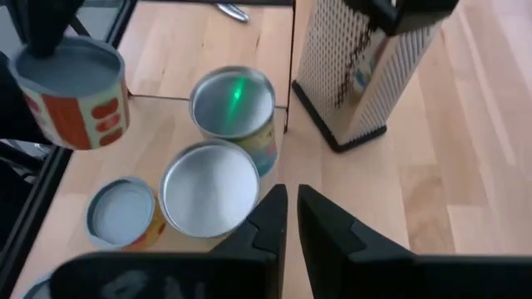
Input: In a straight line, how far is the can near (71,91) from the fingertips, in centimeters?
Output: 15.5
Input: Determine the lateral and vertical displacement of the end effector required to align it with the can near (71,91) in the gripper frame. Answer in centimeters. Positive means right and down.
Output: -13.3, -3.0
